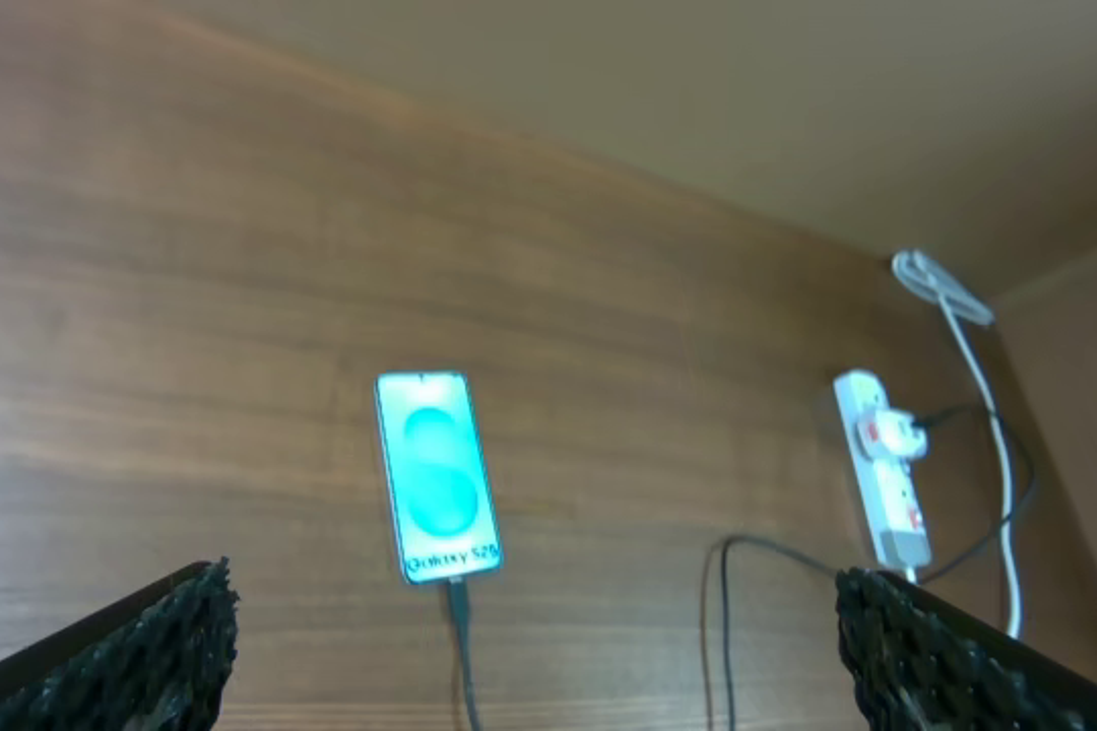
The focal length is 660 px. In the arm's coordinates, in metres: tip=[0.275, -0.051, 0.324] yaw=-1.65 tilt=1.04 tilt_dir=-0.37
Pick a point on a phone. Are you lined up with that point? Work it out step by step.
Phone: at (441, 504)
Where the gripper would land if it went straight down: (271, 698)
Error right in the image ≈ 0.085 m
Error up in the image ≈ 0.121 m
Image right, in the arm's axes = (cos(yaw), sin(yaw)) = (cos(-1.65), sin(-1.65)) = (-0.079, -0.997)
Image up, in the arm's axes = (-sin(yaw), cos(yaw)) = (0.997, -0.079)
Move = error right · image right + error up · image up = 0.085 · (-0.079, -0.997) + 0.121 · (0.997, -0.079) = (0.114, -0.094) m
New position = tip + move = (0.275, -0.051) + (0.114, -0.094) = (0.389, -0.145) m
Length of the move = √(0.114² + (-0.094)²) = 0.148 m
Lined up (within 0.02 m)? 0.148 ≥ 0.02, so no
